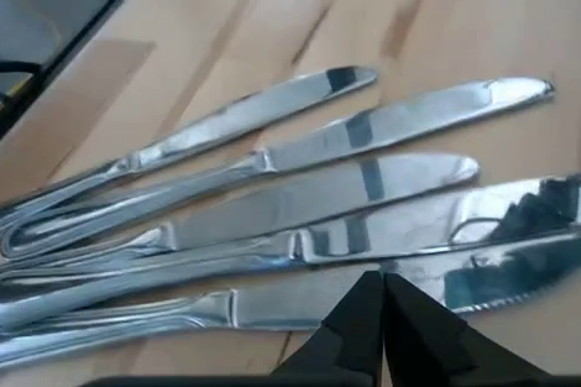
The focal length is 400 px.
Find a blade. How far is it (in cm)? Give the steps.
Location: (346, 187)
Edges: (172, 233), (466, 157)
Apparent span = √((466 - 172)² + (233 - 157)²) = 304 px
Actual span ≈ 10.6 cm
Distance = focal length × actual span / apparent span = 400 × 10.6 / 304 = 13.9 cm
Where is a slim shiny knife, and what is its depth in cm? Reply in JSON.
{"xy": [534, 208], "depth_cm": 12.2}
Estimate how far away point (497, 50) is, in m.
0.157
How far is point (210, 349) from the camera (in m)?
0.123
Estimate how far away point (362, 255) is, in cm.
12.5
